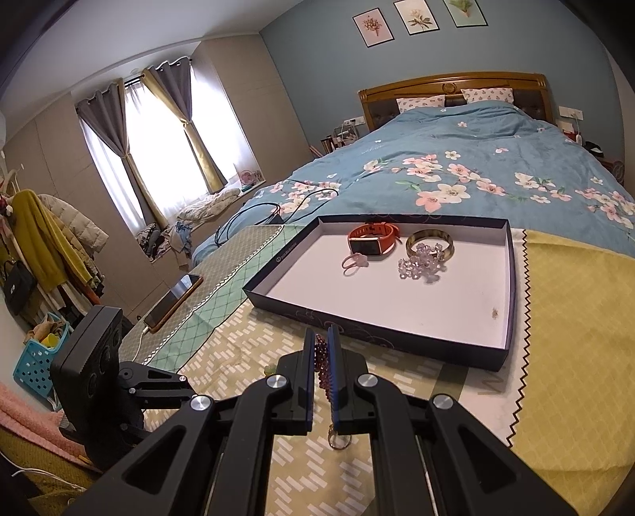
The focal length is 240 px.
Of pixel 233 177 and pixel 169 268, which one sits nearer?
pixel 169 268

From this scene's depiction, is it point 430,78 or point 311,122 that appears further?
point 311,122

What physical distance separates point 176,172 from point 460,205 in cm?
259.3

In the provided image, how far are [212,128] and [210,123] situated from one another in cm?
6.6

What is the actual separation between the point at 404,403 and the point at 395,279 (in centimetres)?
21.4

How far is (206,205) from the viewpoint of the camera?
6.890 ft

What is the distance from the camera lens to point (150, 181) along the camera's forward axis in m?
1.876

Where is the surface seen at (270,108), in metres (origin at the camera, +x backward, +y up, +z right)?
(-2.296, 1.911, -0.558)

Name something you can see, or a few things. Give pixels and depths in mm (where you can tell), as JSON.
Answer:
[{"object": "blue floral duvet", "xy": [476, 179], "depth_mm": 564}, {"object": "phone", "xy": [173, 302], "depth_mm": 416}, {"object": "pink ring", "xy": [355, 262]}, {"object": "gold bangle", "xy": [431, 240]}, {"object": "clear bead bracelet", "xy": [421, 266]}, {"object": "orange watch", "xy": [373, 240], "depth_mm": 303}]

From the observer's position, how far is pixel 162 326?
1.230 ft

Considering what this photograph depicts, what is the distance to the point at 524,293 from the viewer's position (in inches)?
7.10

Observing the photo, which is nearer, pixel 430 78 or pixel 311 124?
pixel 430 78

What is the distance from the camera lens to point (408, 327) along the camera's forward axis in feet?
0.700

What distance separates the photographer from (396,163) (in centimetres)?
73.0

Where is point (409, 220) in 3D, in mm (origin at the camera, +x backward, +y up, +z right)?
(-317, 75, 125)

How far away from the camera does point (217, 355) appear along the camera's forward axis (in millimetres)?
269

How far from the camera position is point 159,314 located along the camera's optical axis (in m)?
0.400

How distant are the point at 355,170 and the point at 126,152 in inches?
85.40
